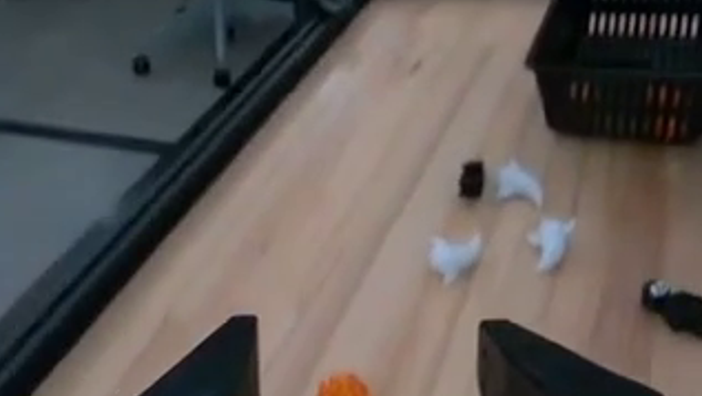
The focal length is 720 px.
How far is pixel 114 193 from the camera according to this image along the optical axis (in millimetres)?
2038

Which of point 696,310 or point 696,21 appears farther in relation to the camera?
point 696,21

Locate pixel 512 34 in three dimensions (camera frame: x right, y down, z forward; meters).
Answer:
(0.127, -0.128, 0.574)

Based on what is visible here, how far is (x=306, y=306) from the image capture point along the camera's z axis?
1.209 ft

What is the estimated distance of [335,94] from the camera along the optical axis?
540mm

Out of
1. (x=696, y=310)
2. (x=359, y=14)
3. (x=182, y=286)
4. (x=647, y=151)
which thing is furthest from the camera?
(x=359, y=14)

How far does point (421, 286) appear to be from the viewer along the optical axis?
368 millimetres

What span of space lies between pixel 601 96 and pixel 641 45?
0.126 m

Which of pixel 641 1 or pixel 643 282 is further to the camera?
pixel 641 1

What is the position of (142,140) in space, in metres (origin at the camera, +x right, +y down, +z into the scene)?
(-0.652, -0.178, 2.246)

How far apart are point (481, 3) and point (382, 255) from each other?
1.062 feet

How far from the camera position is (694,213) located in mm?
380

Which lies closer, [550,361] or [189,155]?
[550,361]

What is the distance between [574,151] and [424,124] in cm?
10.1

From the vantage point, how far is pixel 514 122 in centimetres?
47.2

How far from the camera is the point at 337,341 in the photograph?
34.6 centimetres

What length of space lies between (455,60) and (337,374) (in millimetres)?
309

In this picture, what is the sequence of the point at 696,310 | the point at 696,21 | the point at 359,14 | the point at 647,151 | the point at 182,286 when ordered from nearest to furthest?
1. the point at 696,310
2. the point at 182,286
3. the point at 647,151
4. the point at 696,21
5. the point at 359,14

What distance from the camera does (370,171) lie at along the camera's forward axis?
0.454 m

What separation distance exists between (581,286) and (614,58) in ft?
0.729

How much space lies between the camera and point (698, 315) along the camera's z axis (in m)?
0.317

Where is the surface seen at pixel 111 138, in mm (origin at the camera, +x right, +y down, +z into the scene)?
(-763, -189, 2284)

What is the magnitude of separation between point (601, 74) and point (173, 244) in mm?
266
